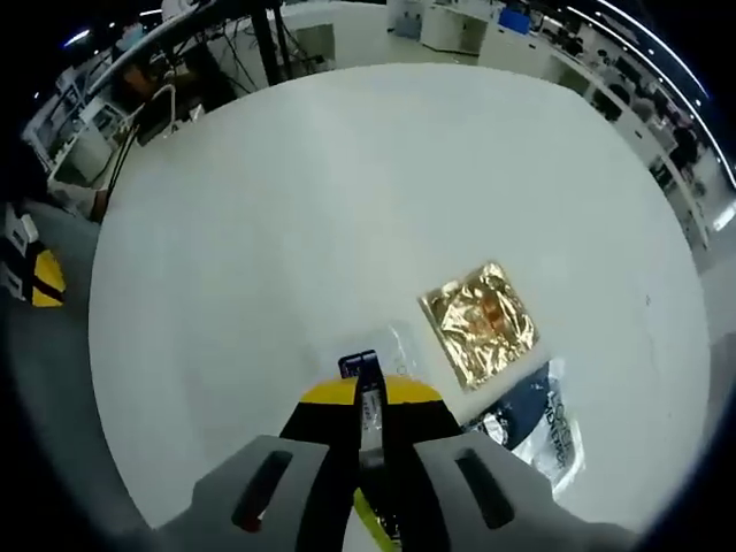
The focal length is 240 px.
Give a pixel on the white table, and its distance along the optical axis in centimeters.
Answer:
(288, 207), 16.4 centimeters

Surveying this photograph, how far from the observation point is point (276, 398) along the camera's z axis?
0.116 metres

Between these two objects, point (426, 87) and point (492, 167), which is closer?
point (492, 167)

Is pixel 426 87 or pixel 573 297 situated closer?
pixel 573 297

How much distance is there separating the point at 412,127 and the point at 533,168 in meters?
0.130

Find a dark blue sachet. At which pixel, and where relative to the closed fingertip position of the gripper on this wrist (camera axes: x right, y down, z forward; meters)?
(530, 418), offset (0.089, 0.036, -0.022)

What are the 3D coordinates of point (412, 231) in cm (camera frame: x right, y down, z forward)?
(2.8, -2.6, 15.7)

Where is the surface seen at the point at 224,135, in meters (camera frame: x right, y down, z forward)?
(-0.165, -0.155, 0.208)

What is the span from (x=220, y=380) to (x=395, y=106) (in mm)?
293

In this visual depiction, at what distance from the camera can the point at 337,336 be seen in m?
0.131

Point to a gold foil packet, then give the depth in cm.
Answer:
(480, 323), 13.3 cm

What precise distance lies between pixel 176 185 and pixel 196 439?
0.232 metres

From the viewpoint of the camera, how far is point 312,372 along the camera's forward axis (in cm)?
12.3

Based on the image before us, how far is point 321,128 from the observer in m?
0.202

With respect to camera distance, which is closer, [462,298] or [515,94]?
[462,298]

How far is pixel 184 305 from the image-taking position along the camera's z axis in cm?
13.5

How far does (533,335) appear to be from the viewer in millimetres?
129

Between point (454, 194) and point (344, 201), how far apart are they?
8.3cm

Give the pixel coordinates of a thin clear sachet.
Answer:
(403, 352)

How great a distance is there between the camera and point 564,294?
0.458 feet

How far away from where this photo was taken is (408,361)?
4.95 inches
